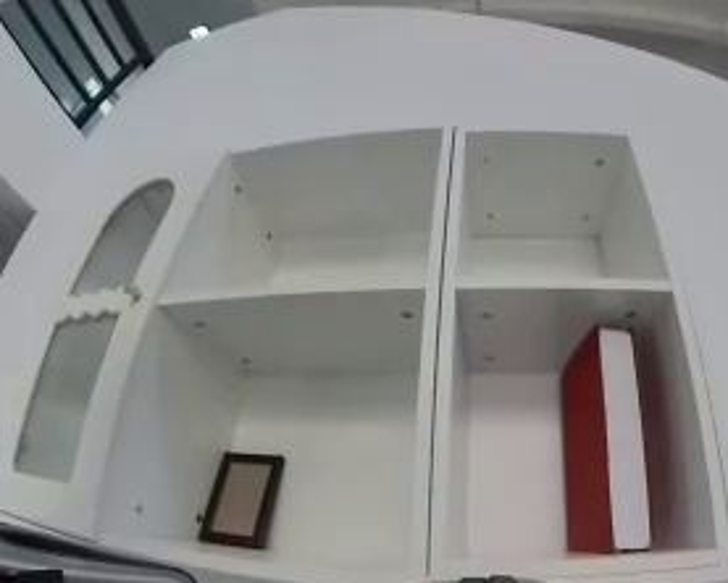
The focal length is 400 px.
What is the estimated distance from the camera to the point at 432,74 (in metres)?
1.238

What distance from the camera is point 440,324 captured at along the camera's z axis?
42.8cm

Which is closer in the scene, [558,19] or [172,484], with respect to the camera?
[172,484]

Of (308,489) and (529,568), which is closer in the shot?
(529,568)

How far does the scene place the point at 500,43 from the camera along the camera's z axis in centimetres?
132.4

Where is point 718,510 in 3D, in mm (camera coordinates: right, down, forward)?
(307, 191, 221)

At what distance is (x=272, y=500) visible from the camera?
1.959ft

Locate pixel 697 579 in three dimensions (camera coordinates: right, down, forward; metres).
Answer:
(0.267, 0.240, 0.195)

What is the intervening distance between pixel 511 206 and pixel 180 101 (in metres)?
1.470

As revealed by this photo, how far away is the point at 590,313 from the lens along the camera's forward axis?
1.409 feet

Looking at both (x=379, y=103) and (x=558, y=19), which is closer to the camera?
(x=379, y=103)

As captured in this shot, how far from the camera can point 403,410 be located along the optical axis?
0.624 m

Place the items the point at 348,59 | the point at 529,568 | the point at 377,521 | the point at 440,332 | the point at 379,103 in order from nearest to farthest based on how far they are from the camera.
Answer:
the point at 529,568
the point at 440,332
the point at 377,521
the point at 379,103
the point at 348,59

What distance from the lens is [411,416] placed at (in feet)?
2.016

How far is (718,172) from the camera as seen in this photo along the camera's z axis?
2.401ft

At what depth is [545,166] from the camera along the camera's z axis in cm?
61.6

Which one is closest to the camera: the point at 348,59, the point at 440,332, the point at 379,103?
the point at 440,332

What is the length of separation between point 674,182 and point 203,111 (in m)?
1.494

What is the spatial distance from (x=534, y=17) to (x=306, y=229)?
3.458 m

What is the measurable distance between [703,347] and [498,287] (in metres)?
0.242

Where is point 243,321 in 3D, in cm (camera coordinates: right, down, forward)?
(-17.3, 4.0, 59.3)

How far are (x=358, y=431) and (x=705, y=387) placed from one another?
1.663ft

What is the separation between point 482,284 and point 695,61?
4.609 m
